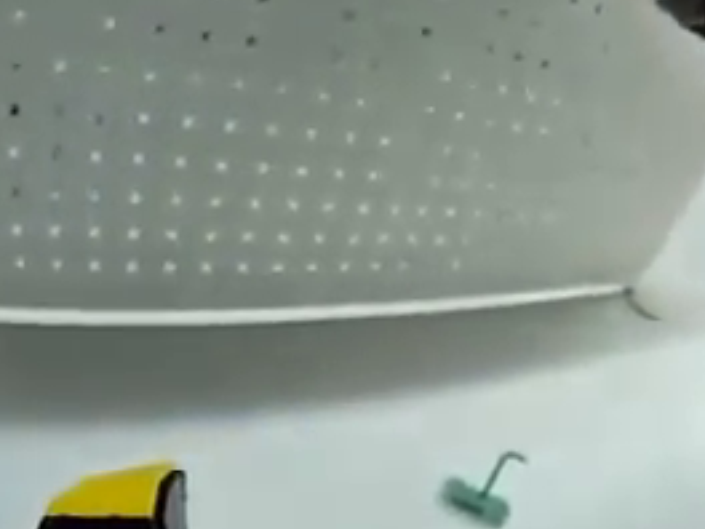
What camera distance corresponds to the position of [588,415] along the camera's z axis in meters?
0.427

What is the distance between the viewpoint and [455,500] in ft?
1.098

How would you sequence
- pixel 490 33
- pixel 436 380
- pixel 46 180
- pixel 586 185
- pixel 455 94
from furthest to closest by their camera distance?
1. pixel 586 185
2. pixel 436 380
3. pixel 455 94
4. pixel 490 33
5. pixel 46 180

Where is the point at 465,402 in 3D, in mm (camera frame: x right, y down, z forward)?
(82, 104, 413)

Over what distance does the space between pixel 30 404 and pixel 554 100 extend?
418 mm

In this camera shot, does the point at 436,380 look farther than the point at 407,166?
Yes

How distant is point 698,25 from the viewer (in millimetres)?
236

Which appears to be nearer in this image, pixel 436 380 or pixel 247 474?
pixel 247 474

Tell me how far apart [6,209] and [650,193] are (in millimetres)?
559

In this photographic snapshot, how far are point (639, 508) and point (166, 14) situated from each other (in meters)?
0.440

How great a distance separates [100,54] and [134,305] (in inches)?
6.93

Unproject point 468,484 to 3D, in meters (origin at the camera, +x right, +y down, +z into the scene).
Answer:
(0.070, 0.145, 0.346)

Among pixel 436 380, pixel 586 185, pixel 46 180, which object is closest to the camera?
pixel 46 180

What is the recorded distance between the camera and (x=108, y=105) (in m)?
0.284

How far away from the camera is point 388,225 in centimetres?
41.3

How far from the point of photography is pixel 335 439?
0.356 meters

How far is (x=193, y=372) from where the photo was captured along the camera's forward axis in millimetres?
368

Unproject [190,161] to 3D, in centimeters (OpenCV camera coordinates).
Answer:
(-9.7, -5.8, 32.5)

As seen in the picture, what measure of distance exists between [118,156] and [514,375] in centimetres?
33.9

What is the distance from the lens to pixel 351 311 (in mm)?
456

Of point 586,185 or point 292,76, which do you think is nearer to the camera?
point 292,76

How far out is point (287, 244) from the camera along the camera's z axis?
39.1 centimetres

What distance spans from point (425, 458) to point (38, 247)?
0.925ft
